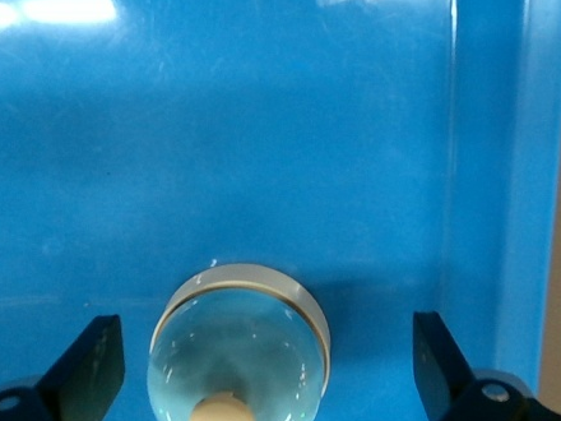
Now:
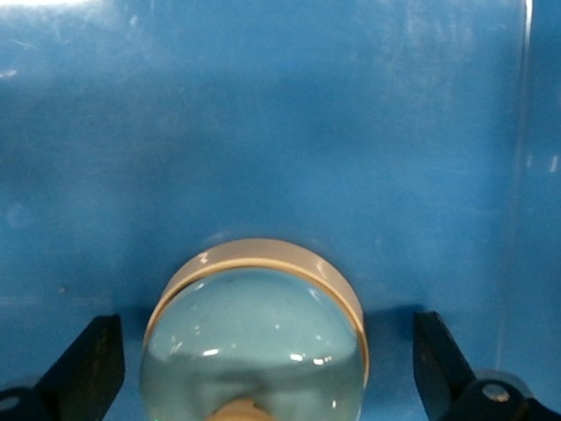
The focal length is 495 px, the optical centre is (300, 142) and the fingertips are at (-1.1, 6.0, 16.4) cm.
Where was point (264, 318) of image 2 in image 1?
[244, 329]
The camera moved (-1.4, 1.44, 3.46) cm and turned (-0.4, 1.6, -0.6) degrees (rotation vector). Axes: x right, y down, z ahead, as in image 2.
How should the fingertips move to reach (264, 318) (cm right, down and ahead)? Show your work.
Match in image 1: (244, 329)
Lens distortion: small
Corrected for the turn = (244, 329) rotated by (0.4, -1.6, 0.6) degrees = (228, 325)
Shift in x = 228 - 264 = -36 px
Pixels from centre = 228 - 300 = -72 px
Depth = (focal length * move right - pixels from centre * move ahead) / shift = (495 * (-1.4) - (-72) * 3.46) / (-36) = (-693 - (-249.12)) / (-36) = -443.88 / (-36) = 12.3 cm
Right of the camera = (x - centre x) * depth / focal length = (264 - 300) * 12.3 / 495 = -0.9 cm
Down from the camera = (y - centre y) * depth / focal length = (318 - 142) * 12.3 / 495 = 4.4 cm
From the fingertips = (right, down, depth) - fingertips = (-0.9, 4.4, 12.3) - (-1.1, 6.0, 16.4) = (0.2, -1.6, -4.1) cm
Would the fingertips close on that exact spot? no
